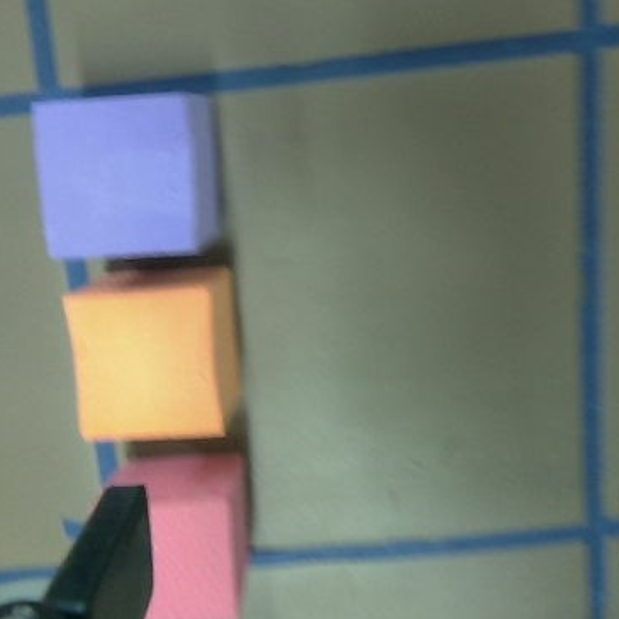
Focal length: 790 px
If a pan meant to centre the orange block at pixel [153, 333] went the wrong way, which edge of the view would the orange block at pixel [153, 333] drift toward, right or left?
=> left
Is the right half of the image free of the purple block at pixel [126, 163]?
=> yes
